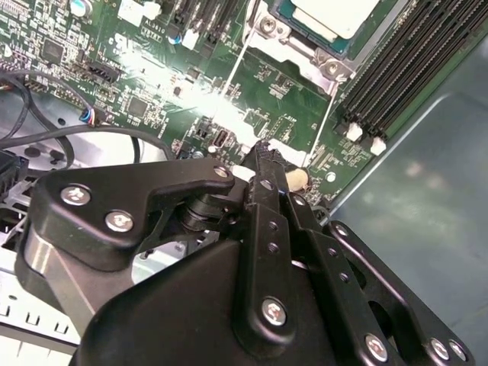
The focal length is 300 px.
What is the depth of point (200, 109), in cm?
20.4
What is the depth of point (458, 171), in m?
0.207
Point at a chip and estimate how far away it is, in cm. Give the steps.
Pixel: (51, 53)
Edges: (42, 49), (62, 55)
Apparent span = √((62 - 42)² + (55 - 49)²) = 21 px
Real span ≈ 1.2 cm
Distance from the camera = focal length × real span / apparent span = 300 × 1.2 / 21 = 17.1 cm
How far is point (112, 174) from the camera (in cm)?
8.2
